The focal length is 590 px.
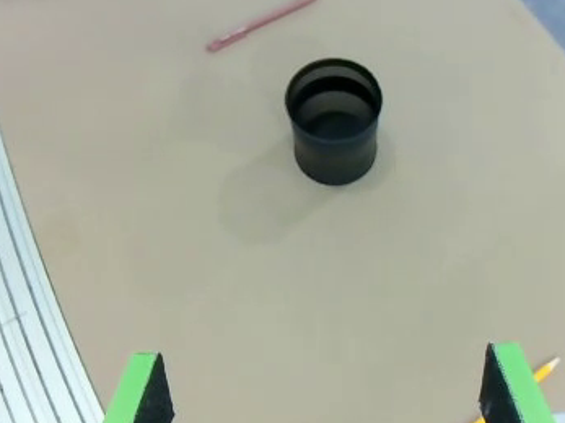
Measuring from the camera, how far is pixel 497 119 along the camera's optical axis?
576mm

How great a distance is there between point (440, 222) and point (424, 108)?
0.12 meters

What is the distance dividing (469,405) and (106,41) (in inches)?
21.78

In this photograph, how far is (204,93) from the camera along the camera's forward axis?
0.62m

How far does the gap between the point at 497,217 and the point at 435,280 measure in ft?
0.29

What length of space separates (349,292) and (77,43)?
0.43 meters

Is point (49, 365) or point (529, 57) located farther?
point (49, 365)

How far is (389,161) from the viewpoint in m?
0.57

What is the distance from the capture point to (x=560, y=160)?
0.55 metres

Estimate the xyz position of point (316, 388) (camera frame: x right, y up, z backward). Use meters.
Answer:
(0.029, -0.156, -0.509)

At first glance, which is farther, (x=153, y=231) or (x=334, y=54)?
(x=334, y=54)

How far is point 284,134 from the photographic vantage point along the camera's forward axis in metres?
0.59

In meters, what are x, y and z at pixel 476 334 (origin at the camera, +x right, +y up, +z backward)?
(0.174, -0.112, -0.509)

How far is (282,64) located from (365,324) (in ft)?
0.94

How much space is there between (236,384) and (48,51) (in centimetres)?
44.9

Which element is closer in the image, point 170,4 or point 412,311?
point 412,311

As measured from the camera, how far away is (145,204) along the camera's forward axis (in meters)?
0.58

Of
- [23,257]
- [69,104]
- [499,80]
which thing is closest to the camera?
[499,80]

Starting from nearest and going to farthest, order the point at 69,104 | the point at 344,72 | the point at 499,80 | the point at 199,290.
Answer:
the point at 344,72, the point at 199,290, the point at 499,80, the point at 69,104

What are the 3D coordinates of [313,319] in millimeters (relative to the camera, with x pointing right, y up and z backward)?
(27, -98, -530)

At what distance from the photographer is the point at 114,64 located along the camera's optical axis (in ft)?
2.12

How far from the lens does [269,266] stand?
55.0cm

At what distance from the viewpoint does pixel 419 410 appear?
492 millimetres
